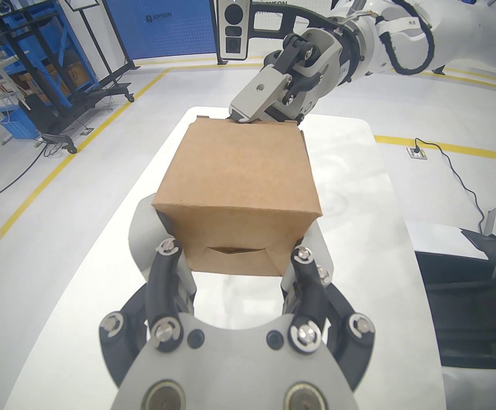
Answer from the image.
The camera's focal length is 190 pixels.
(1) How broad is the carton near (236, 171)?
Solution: That'd be about 7.9 cm.
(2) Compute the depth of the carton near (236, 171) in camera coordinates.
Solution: Somewhere near 9.9 cm.
